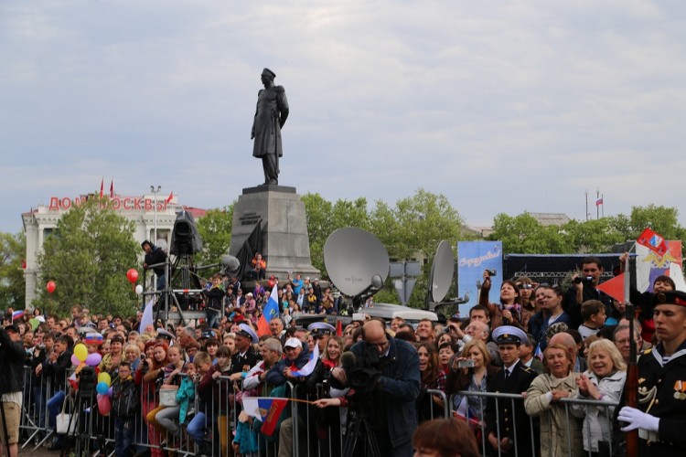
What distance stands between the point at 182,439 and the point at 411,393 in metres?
4.43

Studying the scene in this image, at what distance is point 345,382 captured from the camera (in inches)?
302

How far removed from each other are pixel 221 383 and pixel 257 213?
17350 millimetres

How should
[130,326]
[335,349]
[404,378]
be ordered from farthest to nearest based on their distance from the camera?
[130,326], [335,349], [404,378]

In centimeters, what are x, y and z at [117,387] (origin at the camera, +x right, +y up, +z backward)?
(-273, -192, -1188)

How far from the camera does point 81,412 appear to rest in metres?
12.7

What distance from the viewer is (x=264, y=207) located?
27.2 meters

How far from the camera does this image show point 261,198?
89.7 feet

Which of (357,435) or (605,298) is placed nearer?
(357,435)

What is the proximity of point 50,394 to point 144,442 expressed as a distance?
3.26m

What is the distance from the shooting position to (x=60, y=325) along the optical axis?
708 inches

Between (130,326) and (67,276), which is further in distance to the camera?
(67,276)

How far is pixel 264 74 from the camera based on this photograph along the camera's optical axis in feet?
89.1

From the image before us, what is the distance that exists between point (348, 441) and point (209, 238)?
7171 cm

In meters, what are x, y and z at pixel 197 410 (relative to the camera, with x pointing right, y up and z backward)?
(-1.56, -1.95, -10.50)

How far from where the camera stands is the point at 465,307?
40.4 metres

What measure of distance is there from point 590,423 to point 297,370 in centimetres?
301

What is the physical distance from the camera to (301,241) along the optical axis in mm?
27750

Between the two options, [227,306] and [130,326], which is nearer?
[130,326]

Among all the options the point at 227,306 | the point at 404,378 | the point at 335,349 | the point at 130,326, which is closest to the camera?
the point at 404,378

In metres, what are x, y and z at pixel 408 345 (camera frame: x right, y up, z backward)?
(0.50, -0.89, -7.54)

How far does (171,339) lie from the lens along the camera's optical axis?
13227mm

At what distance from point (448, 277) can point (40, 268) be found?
6514 centimetres
